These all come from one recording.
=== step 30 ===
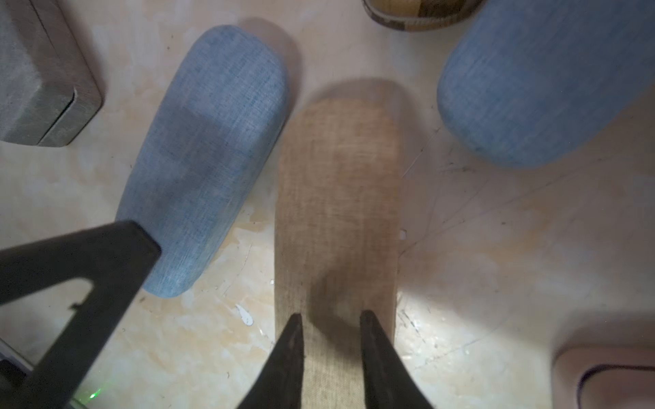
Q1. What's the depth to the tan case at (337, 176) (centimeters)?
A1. 10.2 cm or so.

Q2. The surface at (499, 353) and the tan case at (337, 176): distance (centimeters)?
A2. approx 12.3 cm

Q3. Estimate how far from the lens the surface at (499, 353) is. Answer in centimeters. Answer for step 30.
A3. About 12.2 cm from the camera.

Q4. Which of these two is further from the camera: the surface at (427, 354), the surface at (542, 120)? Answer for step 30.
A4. The surface at (427, 354), it's more distant.

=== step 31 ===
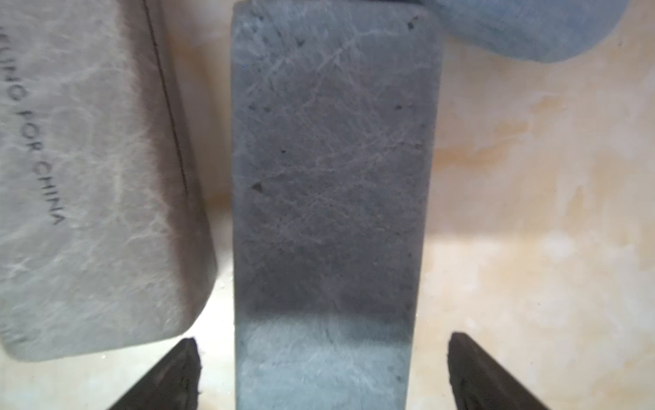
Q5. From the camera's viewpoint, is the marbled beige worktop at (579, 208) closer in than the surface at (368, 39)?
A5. No

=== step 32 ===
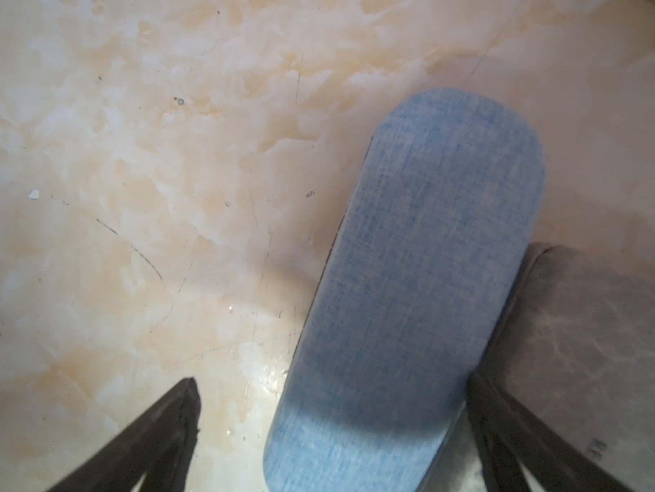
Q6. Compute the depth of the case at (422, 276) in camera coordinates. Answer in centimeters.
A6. It's 9.3 cm away.

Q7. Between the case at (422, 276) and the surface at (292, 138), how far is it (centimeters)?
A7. Straight line: 8.6 cm.

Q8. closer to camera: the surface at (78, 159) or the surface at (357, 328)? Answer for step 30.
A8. The surface at (357, 328) is nearer the lens.

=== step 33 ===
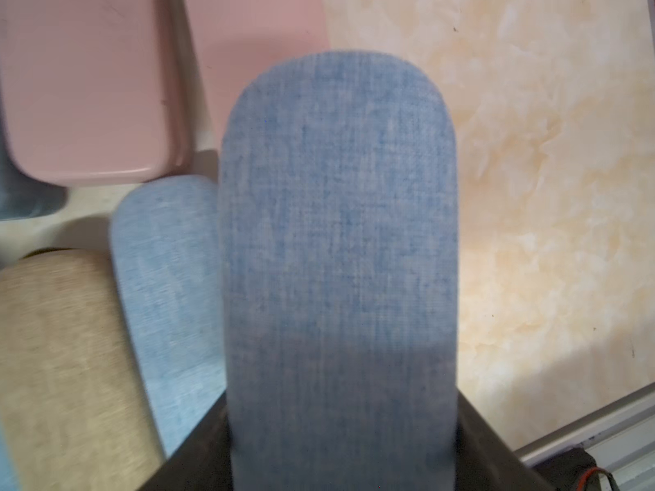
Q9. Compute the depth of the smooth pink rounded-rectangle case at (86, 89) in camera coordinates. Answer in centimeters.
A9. Depth: 14.2 cm.

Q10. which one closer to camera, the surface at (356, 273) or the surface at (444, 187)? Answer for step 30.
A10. The surface at (356, 273).

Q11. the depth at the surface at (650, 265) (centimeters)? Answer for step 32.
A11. Maybe 11.3 cm.

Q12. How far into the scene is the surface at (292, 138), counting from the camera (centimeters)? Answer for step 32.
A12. 13.3 cm, roughly.

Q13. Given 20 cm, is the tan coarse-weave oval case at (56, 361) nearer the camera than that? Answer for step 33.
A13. Yes

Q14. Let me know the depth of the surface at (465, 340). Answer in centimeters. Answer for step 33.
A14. The surface at (465, 340) sits about 20.6 cm away.

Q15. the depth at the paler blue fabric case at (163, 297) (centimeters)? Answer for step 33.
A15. Its depth is about 14.2 cm.

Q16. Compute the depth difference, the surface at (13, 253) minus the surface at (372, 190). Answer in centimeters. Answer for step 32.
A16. Looks like 6.6 cm.

